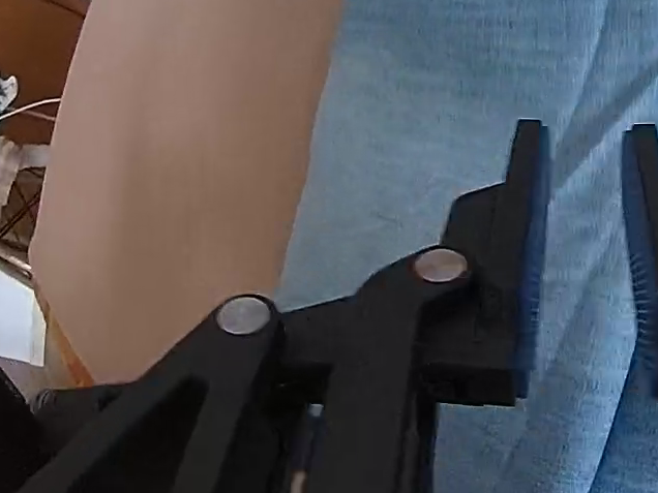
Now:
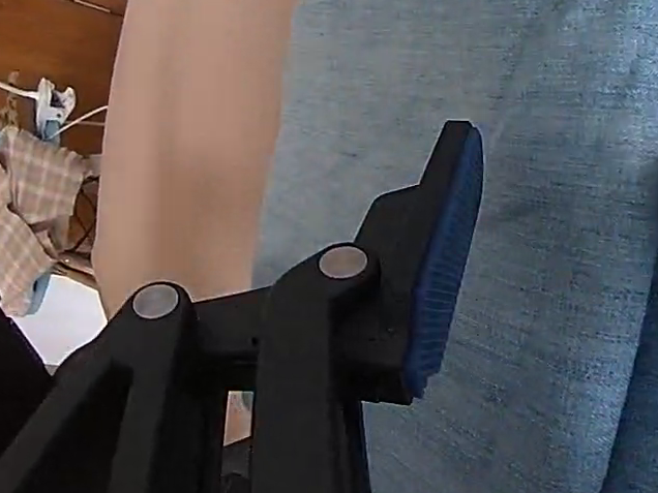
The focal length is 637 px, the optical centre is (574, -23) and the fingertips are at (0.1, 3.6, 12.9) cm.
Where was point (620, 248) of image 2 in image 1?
[623, 308]
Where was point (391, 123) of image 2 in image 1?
[429, 199]
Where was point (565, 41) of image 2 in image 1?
[589, 165]
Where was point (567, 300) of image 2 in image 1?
[584, 340]
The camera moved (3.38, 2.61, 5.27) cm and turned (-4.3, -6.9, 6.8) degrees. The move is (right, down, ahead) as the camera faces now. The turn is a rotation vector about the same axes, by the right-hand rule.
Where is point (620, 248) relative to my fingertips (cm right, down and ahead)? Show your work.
In image 1: (623, 308)
Lens distortion: too large to triangulate
Estimated depth ~ 11.0 cm
Right of the camera ~ 0.8 cm
Down from the camera ~ 5.0 cm
Offset = (right, down, depth) - fingertips = (0.8, 5.0, 11.0) - (0.1, 3.6, 12.9) = (0.7, 1.4, -1.9) cm
Between the fingers? yes
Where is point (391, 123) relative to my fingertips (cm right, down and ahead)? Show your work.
In image 1: (429, 199)
Lens distortion: large, but it has little effect on this depth
Corrected for the turn = (429, 199) rotated by (4.3, 6.9, -6.8) degrees = (533, 154)
Parallax in x = 533 - 391 = 142 px
Pixels from centre = 533 - 574 = -41 px
Depth = (focal length * move right - pixels from centre * move ahead) / parallax = (637 * 3.38 - (-41) * 5.27) / 142 = (2153.06 - (-216.07)) / 142 = 2369.13 / 142 = 16.7 cm
Right of the camera ~ -5.1 cm
Down from the camera ~ 4.0 cm
Offset = (right, down, depth) - fingertips = (-5.1, 4.0, 16.7) - (0.1, 3.6, 12.9) = (-5.2, 0.4, 3.8) cm
Between the fingers? no
